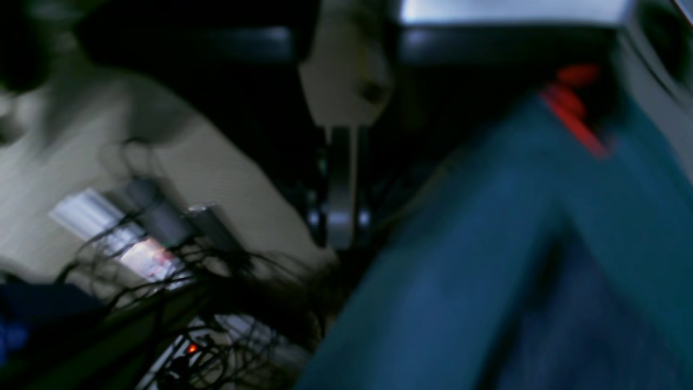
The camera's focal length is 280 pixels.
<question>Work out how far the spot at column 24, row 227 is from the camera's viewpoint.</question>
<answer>0.592 metres</answer>
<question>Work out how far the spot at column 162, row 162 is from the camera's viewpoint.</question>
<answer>0.703 metres</answer>
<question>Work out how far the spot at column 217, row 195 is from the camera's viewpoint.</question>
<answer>0.724 metres</answer>
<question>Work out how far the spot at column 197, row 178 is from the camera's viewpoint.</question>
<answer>0.719 metres</answer>
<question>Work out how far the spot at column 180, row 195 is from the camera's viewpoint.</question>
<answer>0.701 metres</answer>
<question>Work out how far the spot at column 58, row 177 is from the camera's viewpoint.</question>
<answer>0.630 metres</answer>
